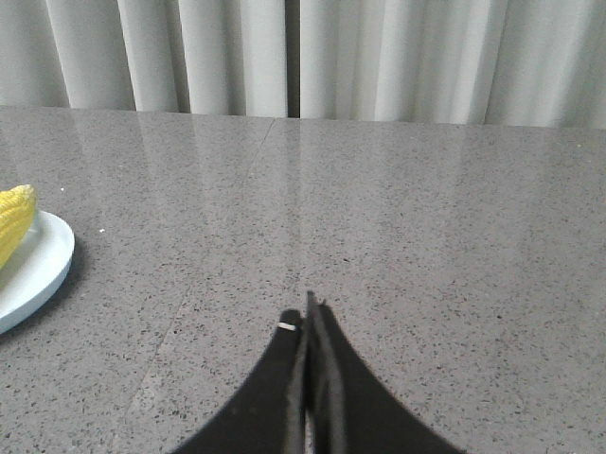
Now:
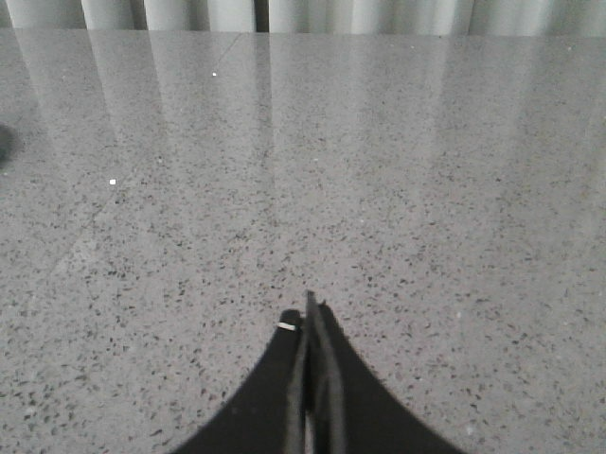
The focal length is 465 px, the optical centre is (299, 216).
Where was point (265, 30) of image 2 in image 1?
[296, 116]
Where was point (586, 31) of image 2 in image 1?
[598, 124]
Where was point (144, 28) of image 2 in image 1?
[187, 112]
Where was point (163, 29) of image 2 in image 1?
[205, 113]
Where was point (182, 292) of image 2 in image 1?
hidden
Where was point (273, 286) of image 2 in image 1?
hidden
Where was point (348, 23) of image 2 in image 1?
[372, 112]
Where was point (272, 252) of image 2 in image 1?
hidden
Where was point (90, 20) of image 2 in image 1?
[139, 102]
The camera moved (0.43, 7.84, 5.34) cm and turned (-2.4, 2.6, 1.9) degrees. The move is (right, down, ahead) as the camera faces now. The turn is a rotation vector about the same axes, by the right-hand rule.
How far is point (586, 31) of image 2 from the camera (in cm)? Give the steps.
Match in image 1: (598, 124)
Lens distortion: small
With the camera's turn undone = (598, 124) rotated by (2.4, -2.6, -1.9) degrees = (568, 97)
Shift in y = 97 − 31 = 66 px
Pixels from centre = 97 − 216 = -119 px
Depth = (focal length × move down − pixels from centre × move ahead) ÷ shift = (465 × 7.84 − (-119) × 5.34) ÷ 66 = (3645.6 − (-635.46)) ÷ 66 = 4281.06 ÷ 66 = 64.9 cm
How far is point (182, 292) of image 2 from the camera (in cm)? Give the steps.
Match in image 1: hidden, so can't triangulate
Depth by eye ≈ 21.1 cm
